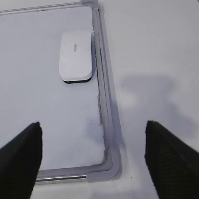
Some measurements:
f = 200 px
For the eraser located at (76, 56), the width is 64 mm.
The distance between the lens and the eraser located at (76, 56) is 395 mm.
